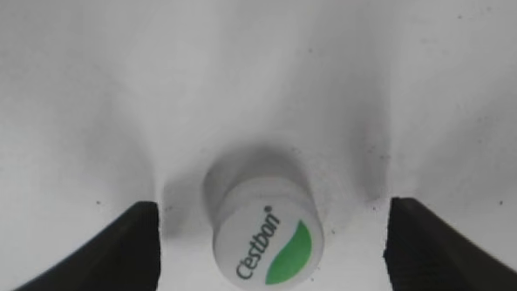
- Estimate the distance between the fingertips and the cap at (263, 240). In centimetres, please.
- 0.8 cm
